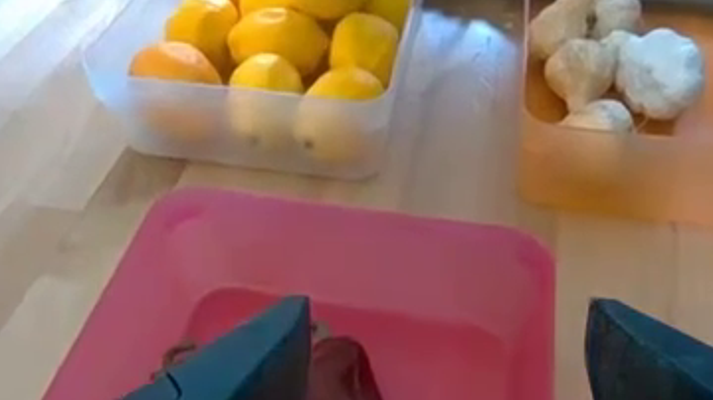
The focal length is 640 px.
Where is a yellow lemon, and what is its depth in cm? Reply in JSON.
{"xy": [272, 30], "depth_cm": 44.2}
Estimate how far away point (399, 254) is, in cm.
30.8
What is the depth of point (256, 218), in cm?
30.9
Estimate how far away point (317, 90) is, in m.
0.393
